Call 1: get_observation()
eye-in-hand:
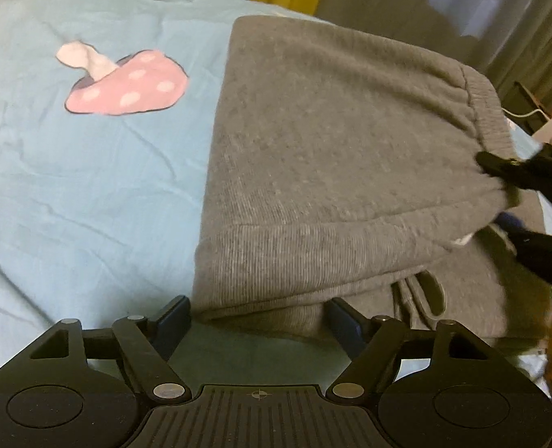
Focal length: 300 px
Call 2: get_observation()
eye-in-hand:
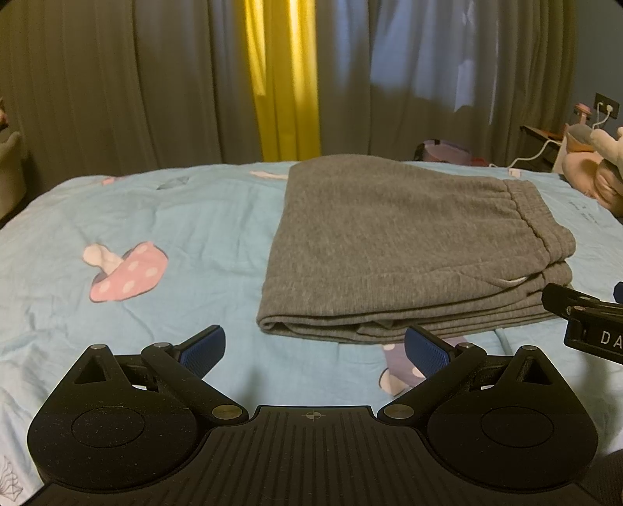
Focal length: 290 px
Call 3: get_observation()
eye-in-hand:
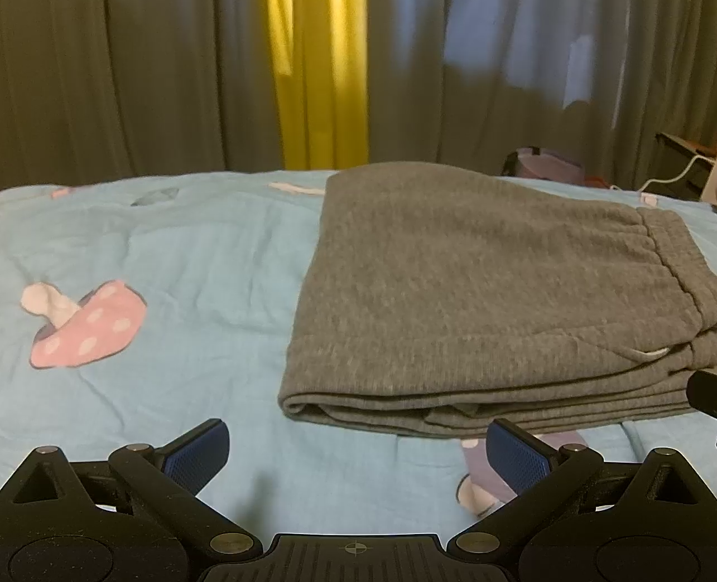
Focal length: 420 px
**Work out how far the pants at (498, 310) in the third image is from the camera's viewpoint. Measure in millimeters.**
287 millimetres.

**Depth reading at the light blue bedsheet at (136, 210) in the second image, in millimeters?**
I'd estimate 427 millimetres.

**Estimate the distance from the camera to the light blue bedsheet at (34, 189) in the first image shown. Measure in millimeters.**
Its depth is about 164 millimetres.

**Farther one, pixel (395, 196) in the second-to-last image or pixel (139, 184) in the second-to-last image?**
Pixel (139, 184) in the second-to-last image is further.

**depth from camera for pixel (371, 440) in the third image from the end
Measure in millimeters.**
The depth is 45 millimetres.

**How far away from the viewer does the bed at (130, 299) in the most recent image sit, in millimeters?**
I'd say 328 millimetres.

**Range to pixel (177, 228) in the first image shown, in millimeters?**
186 millimetres, roughly.

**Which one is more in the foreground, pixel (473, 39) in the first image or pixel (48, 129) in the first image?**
Pixel (48, 129) in the first image is closer.

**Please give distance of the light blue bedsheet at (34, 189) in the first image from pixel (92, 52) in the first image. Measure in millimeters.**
Estimated: 172 millimetres.

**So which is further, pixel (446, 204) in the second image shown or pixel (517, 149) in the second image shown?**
That would be pixel (517, 149) in the second image shown.

